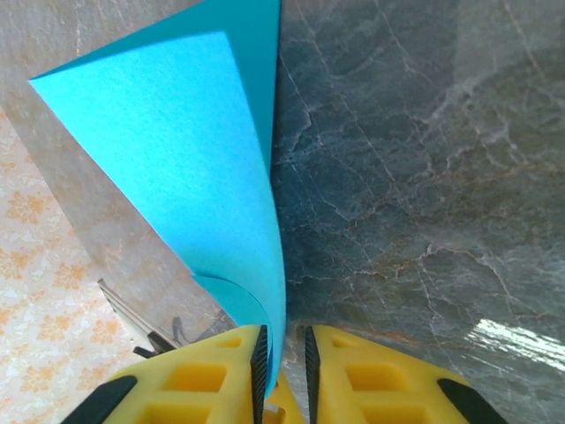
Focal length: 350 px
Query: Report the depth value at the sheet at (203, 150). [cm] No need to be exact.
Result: ~12 cm
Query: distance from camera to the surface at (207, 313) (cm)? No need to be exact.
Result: ~29 cm
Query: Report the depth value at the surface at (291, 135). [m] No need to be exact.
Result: ~0.13 m
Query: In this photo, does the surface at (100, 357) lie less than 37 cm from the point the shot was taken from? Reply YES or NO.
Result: NO
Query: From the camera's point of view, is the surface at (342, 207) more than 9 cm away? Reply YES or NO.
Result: YES
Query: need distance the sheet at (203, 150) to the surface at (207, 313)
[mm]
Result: ~206 mm
